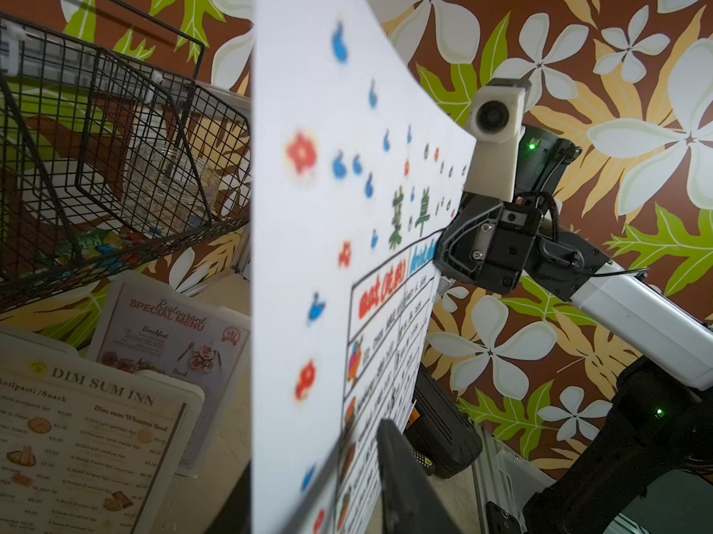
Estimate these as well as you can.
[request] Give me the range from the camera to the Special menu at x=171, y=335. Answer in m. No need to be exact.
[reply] 0.34m
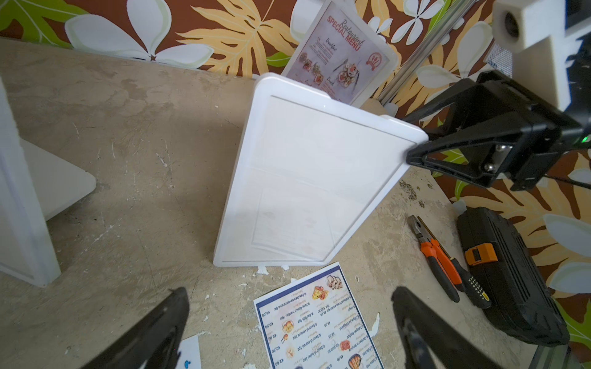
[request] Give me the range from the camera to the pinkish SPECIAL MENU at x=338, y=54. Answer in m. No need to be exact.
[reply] 0.35m
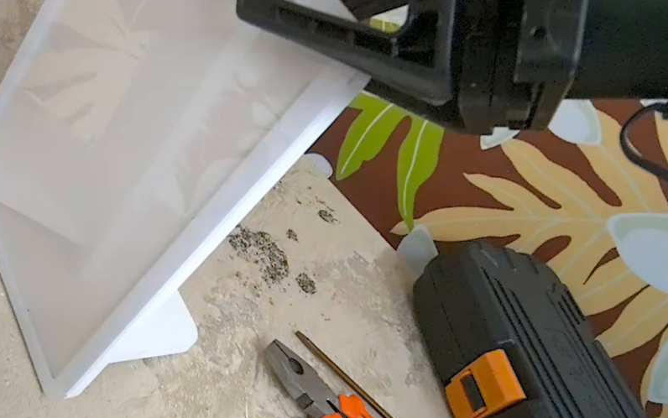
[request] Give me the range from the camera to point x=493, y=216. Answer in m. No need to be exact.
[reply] 0.60m
